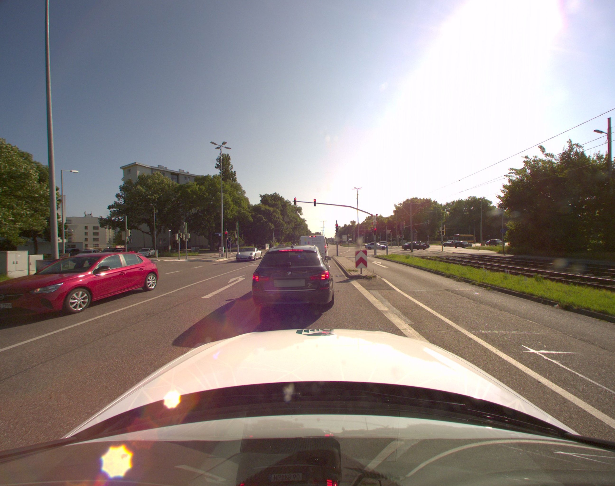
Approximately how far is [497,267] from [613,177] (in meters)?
14.4

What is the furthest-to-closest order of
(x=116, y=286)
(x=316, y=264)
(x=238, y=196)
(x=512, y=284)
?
(x=238, y=196)
(x=512, y=284)
(x=116, y=286)
(x=316, y=264)

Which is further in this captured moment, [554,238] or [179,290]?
[554,238]

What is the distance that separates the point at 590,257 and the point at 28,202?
4769 cm

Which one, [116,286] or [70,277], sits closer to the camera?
[70,277]

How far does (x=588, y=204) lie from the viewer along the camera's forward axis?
63.5 feet

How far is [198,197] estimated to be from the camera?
4819 centimetres

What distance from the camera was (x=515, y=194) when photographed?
81.9 ft

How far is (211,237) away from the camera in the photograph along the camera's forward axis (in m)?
54.3

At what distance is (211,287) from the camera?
8462 millimetres

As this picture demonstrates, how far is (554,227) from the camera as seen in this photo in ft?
74.6

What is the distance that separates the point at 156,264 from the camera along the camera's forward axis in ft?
28.4

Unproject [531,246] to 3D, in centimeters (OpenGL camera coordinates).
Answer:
(2442, -55, -2558)

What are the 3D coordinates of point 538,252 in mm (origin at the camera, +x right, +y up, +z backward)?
(23120, -1108, -23511)

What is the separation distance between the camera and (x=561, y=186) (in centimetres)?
2022

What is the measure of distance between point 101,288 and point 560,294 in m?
12.3

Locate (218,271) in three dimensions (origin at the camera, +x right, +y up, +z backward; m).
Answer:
(-5.53, -1.76, -13.69)

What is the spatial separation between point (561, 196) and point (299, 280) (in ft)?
91.7

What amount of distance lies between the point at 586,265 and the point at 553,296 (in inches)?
516

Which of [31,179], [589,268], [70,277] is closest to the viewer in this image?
[70,277]

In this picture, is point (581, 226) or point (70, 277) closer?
point (70, 277)

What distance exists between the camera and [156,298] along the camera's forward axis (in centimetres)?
694

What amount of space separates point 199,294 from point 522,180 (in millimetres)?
32443
